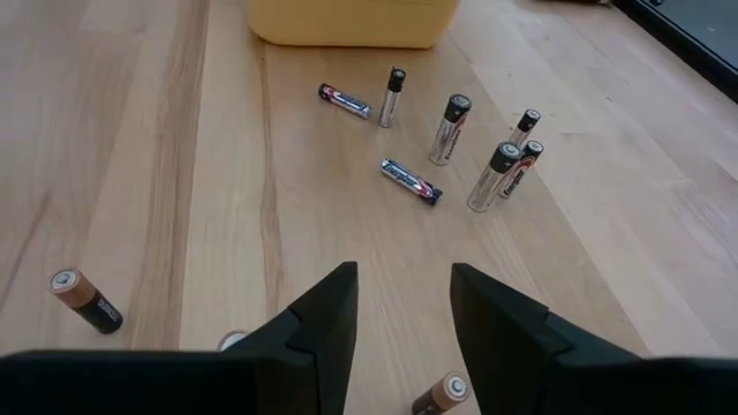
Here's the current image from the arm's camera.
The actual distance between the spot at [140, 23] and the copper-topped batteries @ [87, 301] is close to 10.5 inches.
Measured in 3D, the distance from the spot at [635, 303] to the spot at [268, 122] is 10.1 inches.
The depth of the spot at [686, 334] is 8.2 inches.
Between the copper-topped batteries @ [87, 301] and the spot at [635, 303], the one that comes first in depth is the copper-topped batteries @ [87, 301].
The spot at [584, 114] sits 13.1 inches from the camera.
